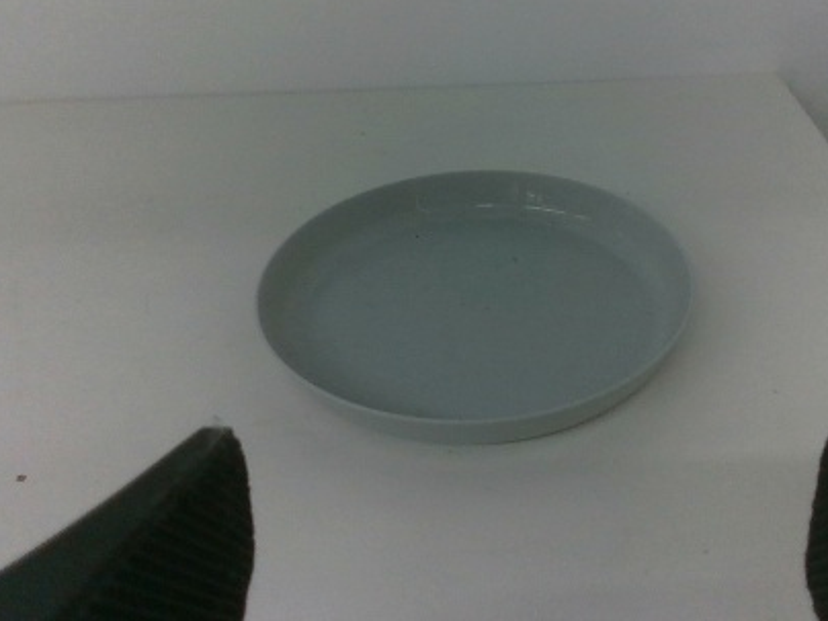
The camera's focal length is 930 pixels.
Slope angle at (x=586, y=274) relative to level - 1°
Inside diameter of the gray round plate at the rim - 0.170 m
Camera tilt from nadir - 53°
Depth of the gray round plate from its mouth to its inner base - 0.016 m
